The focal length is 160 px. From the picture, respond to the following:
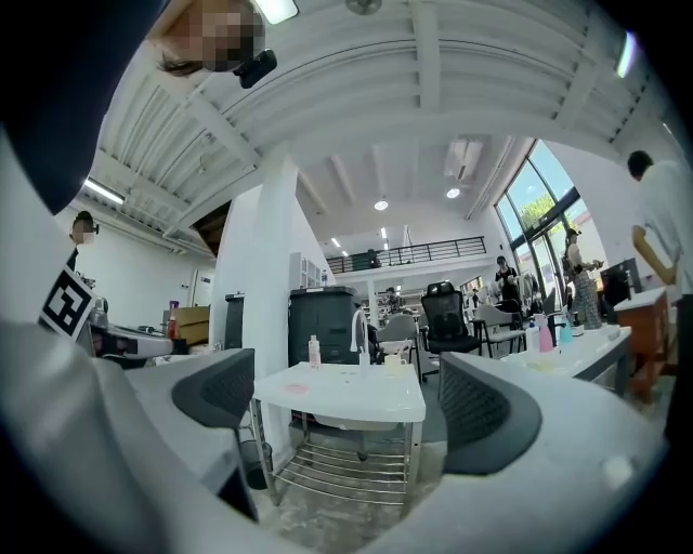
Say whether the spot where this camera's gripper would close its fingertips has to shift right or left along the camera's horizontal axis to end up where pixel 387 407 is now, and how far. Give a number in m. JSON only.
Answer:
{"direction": "right", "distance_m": 0.144}

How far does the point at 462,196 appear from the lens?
18.130 feet

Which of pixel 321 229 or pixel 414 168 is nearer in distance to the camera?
pixel 414 168

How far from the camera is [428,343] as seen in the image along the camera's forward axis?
1585mm

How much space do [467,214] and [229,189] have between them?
781.4cm

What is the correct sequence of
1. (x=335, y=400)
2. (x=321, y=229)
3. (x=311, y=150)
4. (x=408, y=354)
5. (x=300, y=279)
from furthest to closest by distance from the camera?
(x=321, y=229) → (x=300, y=279) → (x=408, y=354) → (x=311, y=150) → (x=335, y=400)

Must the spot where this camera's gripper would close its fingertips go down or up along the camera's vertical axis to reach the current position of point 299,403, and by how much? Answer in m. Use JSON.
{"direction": "down", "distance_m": 0.399}

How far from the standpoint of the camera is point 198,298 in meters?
3.227

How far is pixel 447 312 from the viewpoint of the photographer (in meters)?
1.767

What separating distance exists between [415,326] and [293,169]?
209.3 cm

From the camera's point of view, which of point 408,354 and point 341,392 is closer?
point 341,392

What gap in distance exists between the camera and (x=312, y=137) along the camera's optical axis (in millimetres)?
1347

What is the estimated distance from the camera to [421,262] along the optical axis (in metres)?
5.919

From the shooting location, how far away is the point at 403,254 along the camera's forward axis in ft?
21.090

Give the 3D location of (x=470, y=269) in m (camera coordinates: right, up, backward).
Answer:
(5.036, 0.188, -5.553)

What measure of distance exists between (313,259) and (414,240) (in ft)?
15.503

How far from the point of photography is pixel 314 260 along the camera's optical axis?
11.098ft

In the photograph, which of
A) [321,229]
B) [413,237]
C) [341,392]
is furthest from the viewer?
[321,229]

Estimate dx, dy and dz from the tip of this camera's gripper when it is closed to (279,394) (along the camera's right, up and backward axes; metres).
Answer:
(-0.241, -0.415, -0.425)

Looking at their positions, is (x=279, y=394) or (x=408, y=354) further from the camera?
(x=408, y=354)

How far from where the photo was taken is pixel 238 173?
1524 mm

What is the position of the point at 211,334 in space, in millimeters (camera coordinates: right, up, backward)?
(-1313, -601, -1317)

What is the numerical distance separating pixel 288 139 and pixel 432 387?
9.897ft

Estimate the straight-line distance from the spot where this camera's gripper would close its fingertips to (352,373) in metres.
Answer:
0.837

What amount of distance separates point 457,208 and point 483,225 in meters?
1.295

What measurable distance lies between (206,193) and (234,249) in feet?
3.427

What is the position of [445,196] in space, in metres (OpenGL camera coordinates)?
(4.286, 3.300, -5.853)
